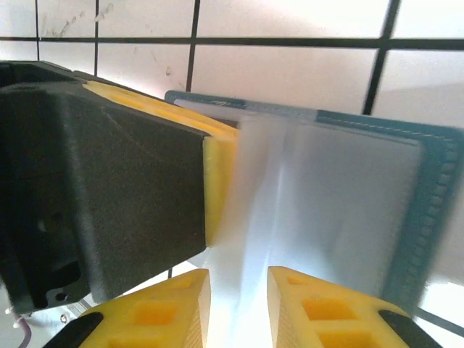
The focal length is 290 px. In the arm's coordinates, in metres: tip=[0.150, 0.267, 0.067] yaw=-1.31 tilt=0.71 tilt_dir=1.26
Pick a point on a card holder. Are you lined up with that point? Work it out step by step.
Card holder: at (436, 188)
Going straight down, the gripper lands at: (302, 239)
Gap right in the image: about 0.051 m
Gap up in the image: about 0.027 m
Image right, in the arm's axes = (cos(yaw), sin(yaw)) = (cos(-1.31), sin(-1.31)) = (0.258, -0.966)
Image up, in the arm's axes = (-sin(yaw), cos(yaw)) = (0.966, 0.258)
Move = gap right * image right + gap up * image up = 0.051 * (0.258, -0.966) + 0.027 * (0.966, 0.258) = (0.039, -0.042) m
Goal = tip + move = (0.150, 0.267) + (0.039, -0.042) = (0.189, 0.225) m
Distance to move = sqrt(0.039^2 + (-0.042)^2) = 0.057 m
Lined up (within 0.02 m)? 0.057 >= 0.02, so no
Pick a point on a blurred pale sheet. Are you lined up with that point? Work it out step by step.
Blurred pale sheet: at (290, 217)
Going straight down, the gripper lands at: (302, 239)
Gap right in the image: about -0.006 m
Gap up in the image: about 0.010 m
Image right, in the arm's axes = (cos(yaw), sin(yaw)) = (cos(-1.31), sin(-1.31)) = (0.258, -0.966)
Image up, in the arm's axes = (-sin(yaw), cos(yaw)) = (0.966, 0.258)
Move = gap right * image right + gap up * image up = -0.006 * (0.258, -0.966) + 0.010 * (0.966, 0.258) = (0.008, 0.008) m
Goal = tip + move = (0.150, 0.267) + (0.008, 0.008) = (0.158, 0.275) m
Distance to move = sqrt(0.008^2 + 0.008^2) = 0.011 m
Lined up (within 0.02 m)? 0.011 < 0.02, so yes
